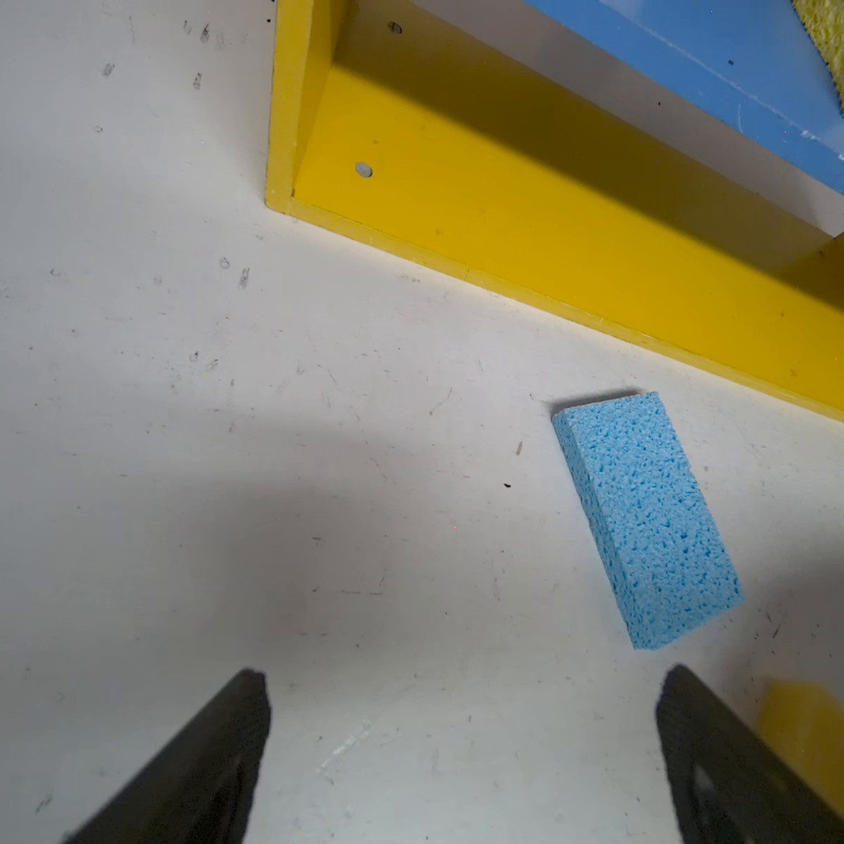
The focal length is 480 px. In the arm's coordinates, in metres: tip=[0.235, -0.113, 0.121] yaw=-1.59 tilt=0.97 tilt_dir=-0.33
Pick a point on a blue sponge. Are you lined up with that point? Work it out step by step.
Blue sponge: pixel (645, 517)
Spot straight below the gripper: (344, 670)
Offset right in the picture ≈ 0.150 m
Offset up in the picture ≈ 0.067 m
Picture right, in the arm's axes = (cos(yaw), sin(yaw)) = (cos(-1.59), sin(-1.59)) = (-0.019, -1.000)
Picture up, in the arm's axes = (-sin(yaw), cos(yaw)) = (1.000, -0.019)
Move = offset right · picture right + offset up · picture up = 0.150 · (-0.019, -1.000) + 0.067 · (1.000, -0.019) = (0.064, -0.151) m
Goal = tip + move = (0.235, -0.113) + (0.064, -0.151) = (0.299, -0.264) m
Length of the move = √(0.064² + (-0.151)²) = 0.164 m
Lined up (within 0.02 m)? 0.164 ≥ 0.02, so no
